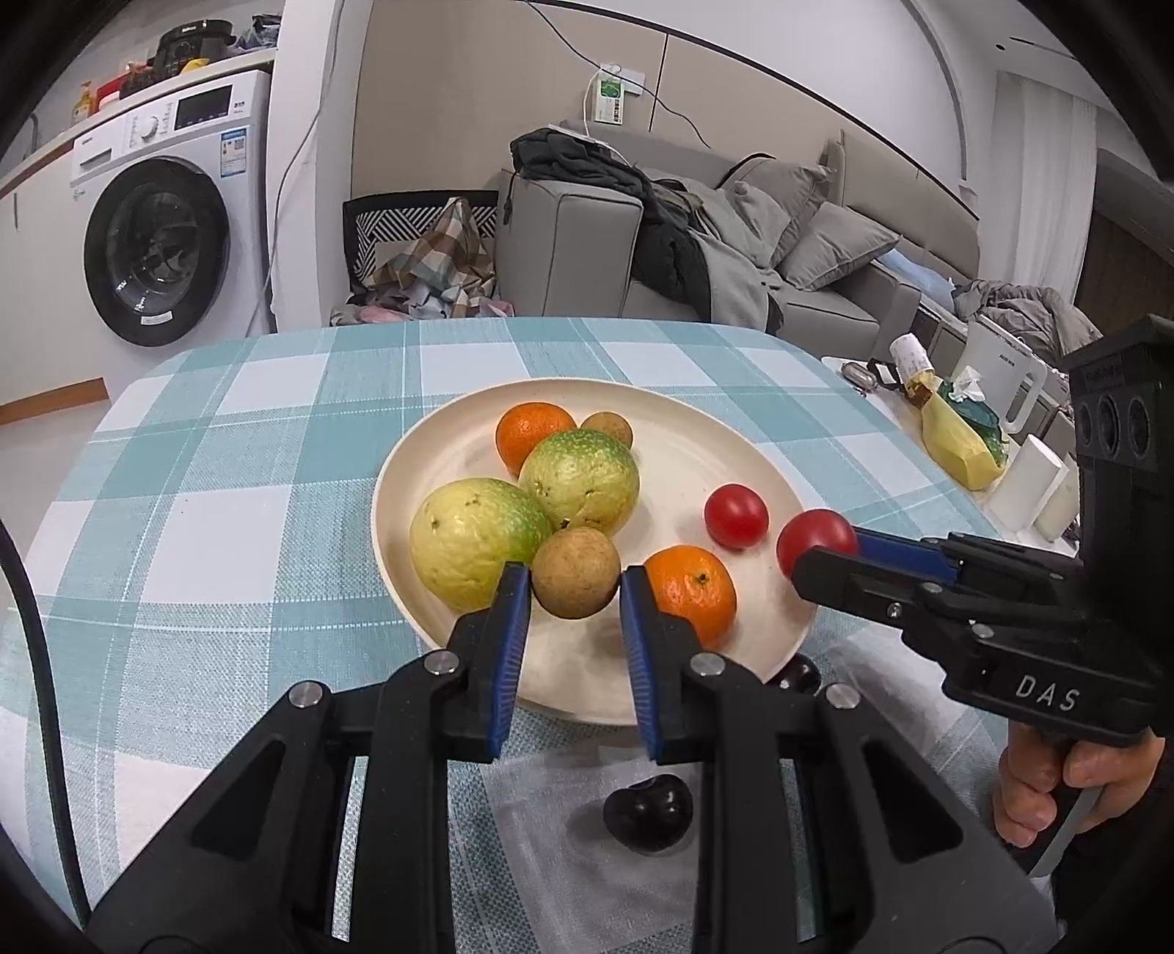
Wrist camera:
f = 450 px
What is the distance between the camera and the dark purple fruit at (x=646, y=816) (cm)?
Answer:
9.5 cm.
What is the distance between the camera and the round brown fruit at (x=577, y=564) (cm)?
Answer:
11.4 cm.
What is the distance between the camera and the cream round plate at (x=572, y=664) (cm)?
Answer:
15.0 cm.
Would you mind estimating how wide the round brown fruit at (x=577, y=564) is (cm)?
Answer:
2.3 cm.
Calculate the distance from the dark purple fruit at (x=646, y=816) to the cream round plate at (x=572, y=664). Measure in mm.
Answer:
64 mm.
